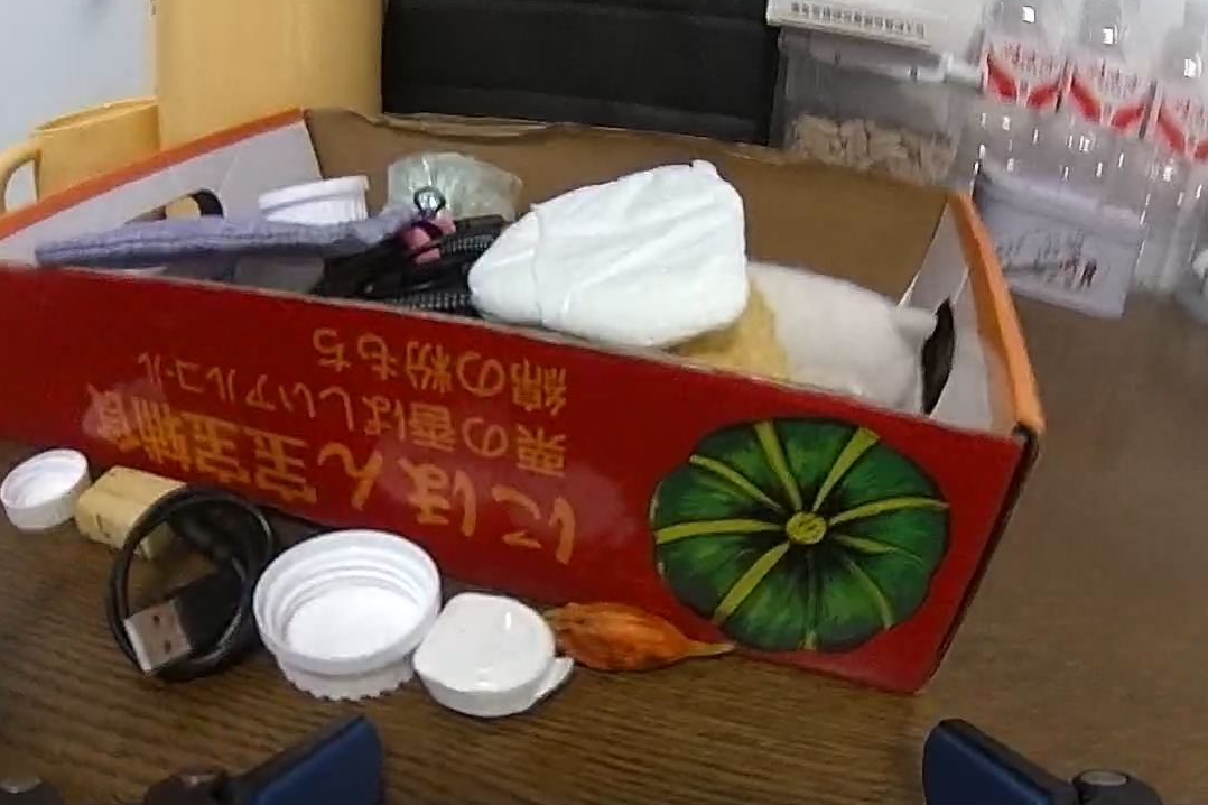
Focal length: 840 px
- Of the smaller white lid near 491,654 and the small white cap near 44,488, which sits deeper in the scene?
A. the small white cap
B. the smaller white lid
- A. the small white cap
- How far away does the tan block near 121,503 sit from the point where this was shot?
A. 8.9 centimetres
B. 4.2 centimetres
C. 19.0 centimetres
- C. 19.0 centimetres
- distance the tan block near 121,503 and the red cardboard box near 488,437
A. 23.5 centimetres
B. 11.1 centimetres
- B. 11.1 centimetres
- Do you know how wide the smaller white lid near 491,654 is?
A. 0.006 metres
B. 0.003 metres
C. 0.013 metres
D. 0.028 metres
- D. 0.028 metres
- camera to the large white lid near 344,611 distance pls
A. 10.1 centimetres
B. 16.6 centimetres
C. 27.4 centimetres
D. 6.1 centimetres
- B. 16.6 centimetres
